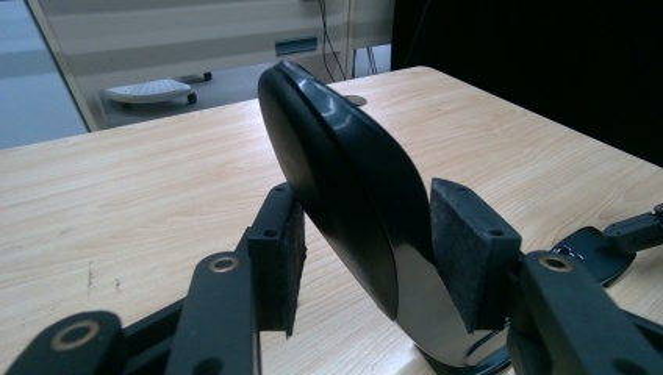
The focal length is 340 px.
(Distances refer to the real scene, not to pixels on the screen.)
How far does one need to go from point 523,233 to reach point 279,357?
266 millimetres

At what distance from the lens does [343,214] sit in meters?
0.077

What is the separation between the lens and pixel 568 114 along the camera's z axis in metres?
1.172

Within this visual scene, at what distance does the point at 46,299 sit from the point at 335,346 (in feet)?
0.775

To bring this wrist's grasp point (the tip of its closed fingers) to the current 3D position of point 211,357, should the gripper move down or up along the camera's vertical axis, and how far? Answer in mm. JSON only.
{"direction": "down", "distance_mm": 16}

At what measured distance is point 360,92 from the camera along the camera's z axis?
619mm

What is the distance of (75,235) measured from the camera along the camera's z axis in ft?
1.075

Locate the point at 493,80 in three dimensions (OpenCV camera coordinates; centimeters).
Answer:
(66.8, -44.3, 140.2)

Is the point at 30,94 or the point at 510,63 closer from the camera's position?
the point at 30,94

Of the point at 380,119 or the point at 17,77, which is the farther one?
the point at 17,77

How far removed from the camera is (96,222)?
341 mm

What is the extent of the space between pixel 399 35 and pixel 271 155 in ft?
4.277

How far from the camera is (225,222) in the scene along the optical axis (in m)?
0.348

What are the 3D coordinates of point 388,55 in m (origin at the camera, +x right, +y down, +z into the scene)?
(0.314, -0.735, 1.892)

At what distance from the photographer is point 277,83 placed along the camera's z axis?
0.076m

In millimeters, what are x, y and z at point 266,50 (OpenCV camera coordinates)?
(-301, -625, 1553)

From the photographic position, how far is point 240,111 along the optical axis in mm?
543

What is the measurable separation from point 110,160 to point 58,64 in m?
1.050

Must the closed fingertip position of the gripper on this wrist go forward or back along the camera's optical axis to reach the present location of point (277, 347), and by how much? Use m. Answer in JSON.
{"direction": "forward", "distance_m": 0.134}

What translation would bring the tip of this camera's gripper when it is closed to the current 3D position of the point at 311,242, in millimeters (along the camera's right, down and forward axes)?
(-29, 47, 215)

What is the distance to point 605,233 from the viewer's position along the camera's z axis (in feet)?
1.009

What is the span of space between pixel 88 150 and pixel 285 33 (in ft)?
4.192

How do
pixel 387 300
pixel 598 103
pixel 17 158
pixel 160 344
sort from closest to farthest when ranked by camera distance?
pixel 160 344
pixel 387 300
pixel 17 158
pixel 598 103

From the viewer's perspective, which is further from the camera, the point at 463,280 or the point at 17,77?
the point at 17,77

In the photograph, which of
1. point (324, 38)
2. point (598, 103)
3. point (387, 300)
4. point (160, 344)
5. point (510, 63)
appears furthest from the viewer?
point (324, 38)

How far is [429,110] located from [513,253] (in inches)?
20.88

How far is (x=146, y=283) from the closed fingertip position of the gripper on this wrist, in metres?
0.253
